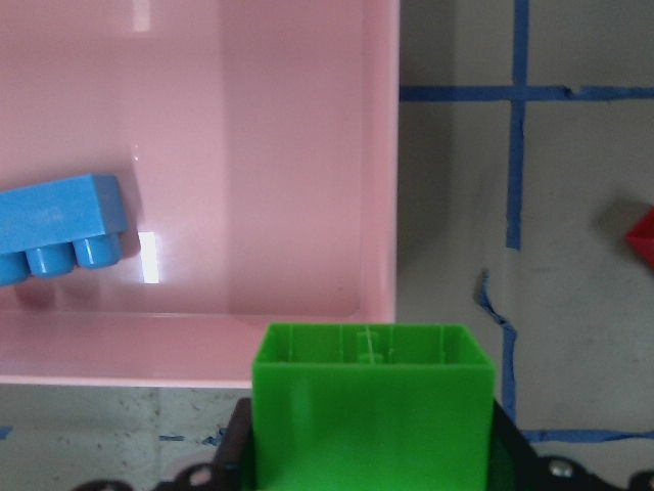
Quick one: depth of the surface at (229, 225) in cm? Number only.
32.1
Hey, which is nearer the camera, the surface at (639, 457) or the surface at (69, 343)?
surface at (69, 343)
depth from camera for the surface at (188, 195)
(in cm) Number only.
31.9
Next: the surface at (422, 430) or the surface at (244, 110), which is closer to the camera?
surface at (422, 430)
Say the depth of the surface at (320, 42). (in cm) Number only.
30.7
